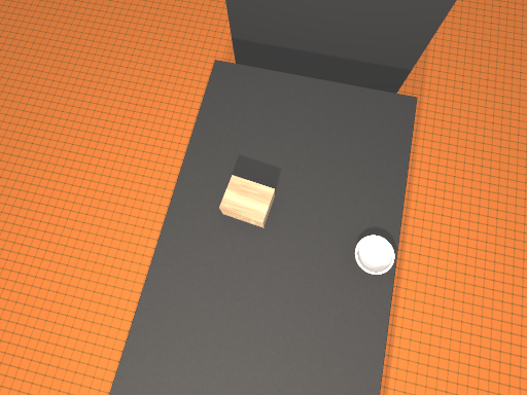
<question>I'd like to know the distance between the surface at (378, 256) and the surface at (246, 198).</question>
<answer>30.3 centimetres</answer>
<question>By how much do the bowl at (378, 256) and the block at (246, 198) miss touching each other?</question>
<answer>19.6 centimetres</answer>
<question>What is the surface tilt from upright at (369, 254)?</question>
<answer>90°</answer>
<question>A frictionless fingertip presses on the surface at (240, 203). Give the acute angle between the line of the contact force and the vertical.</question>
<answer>0°</answer>
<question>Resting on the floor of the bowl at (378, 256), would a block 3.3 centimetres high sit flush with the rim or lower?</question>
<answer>Nope</answer>
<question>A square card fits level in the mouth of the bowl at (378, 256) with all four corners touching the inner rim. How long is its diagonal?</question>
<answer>7.2 centimetres</answer>
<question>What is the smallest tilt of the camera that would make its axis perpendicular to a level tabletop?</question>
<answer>15°</answer>
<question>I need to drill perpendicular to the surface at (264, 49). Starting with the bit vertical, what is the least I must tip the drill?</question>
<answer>90°</answer>
